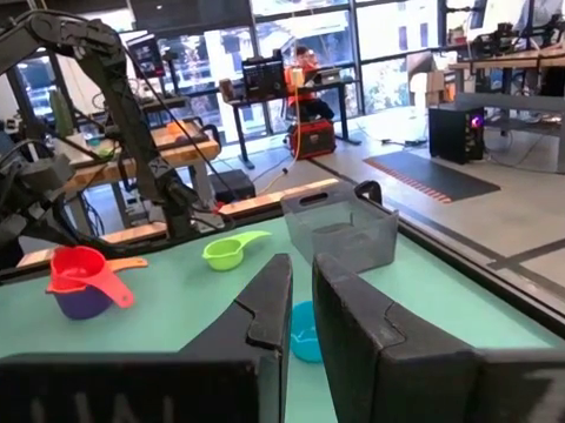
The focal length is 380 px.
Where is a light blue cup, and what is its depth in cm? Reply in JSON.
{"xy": [304, 340], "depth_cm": 42.9}
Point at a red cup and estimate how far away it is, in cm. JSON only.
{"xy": [87, 287], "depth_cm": 54.3}
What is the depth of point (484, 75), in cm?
344.4
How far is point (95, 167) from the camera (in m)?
1.60
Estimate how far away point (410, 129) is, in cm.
413.7
